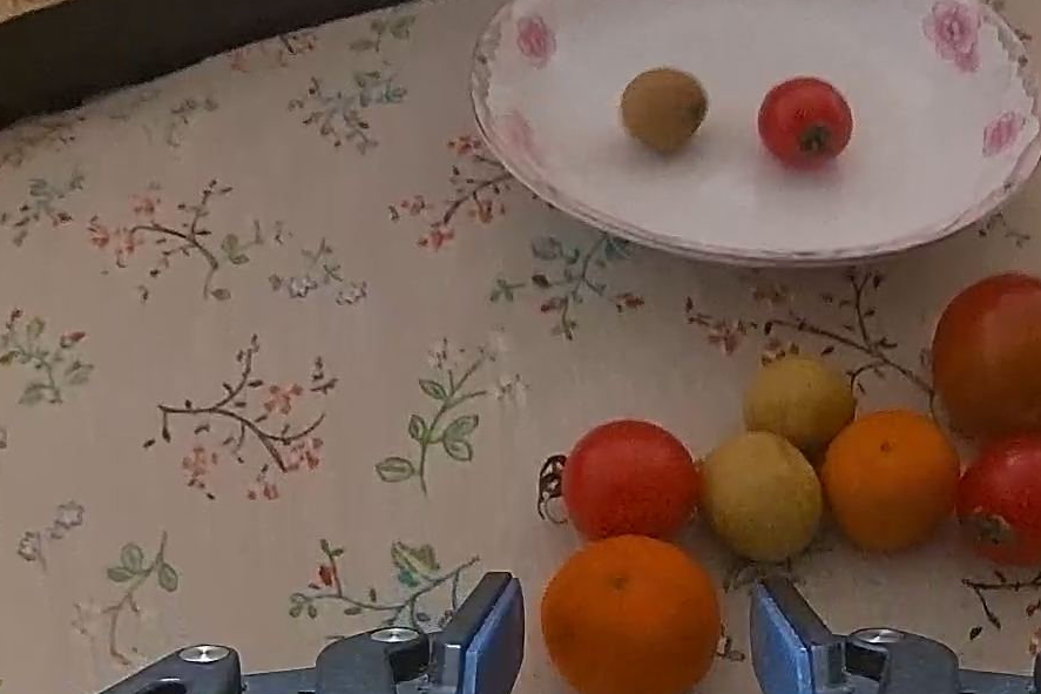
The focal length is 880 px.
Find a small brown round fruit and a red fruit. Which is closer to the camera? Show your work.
Small brown round fruit: pixel (660, 107), depth ≈ 25.8 cm
Red fruit: pixel (628, 478), depth ≈ 18.5 cm
Comparison: 18.5 < 25.8
Closer: red fruit
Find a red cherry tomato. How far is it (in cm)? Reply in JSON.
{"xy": [804, 122], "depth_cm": 24.7}
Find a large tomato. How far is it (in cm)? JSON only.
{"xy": [1012, 356], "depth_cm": 19.1}
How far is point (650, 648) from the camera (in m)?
0.163
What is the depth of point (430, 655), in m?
0.109
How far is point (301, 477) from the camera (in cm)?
21.1
